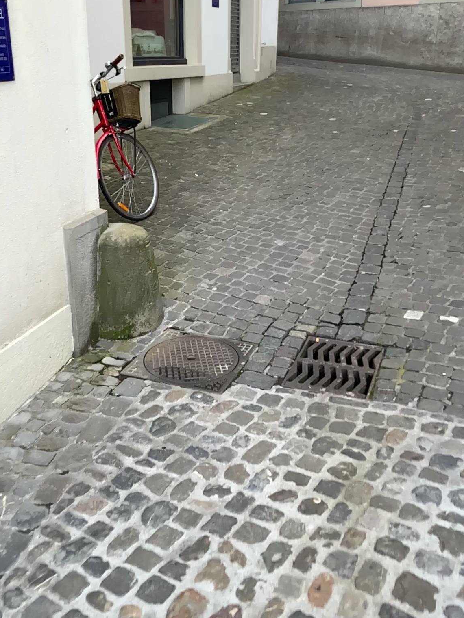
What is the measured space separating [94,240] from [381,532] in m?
1.92

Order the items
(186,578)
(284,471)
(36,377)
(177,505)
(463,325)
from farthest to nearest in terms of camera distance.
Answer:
(463,325) → (36,377) → (284,471) → (177,505) → (186,578)

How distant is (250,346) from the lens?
3242mm

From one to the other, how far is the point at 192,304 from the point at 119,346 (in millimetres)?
586

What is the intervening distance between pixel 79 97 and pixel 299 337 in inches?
62.4

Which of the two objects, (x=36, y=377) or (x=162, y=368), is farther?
(x=162, y=368)

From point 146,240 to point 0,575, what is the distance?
7.04ft

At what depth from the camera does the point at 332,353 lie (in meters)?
3.19

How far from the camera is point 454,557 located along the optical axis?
1.94 meters

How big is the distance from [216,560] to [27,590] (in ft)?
1.81

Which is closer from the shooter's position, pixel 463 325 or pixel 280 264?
pixel 463 325

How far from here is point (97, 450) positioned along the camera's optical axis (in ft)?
8.09

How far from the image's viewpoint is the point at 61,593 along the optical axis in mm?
1831

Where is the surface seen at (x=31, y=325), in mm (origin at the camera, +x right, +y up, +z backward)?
(-856, -71, -2724)

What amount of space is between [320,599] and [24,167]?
190 cm

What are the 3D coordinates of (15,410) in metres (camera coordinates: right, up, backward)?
(-0.91, -0.43, -2.70)

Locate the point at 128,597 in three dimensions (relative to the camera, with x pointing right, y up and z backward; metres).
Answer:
(-0.29, -0.81, -1.82)

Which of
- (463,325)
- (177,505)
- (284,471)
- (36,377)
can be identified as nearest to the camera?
(177,505)

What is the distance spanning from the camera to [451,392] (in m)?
2.80

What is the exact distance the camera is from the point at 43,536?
2.05 meters

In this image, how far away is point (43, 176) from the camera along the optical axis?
8.87 ft

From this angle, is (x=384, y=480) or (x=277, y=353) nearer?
(x=384, y=480)

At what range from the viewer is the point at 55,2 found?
2669mm
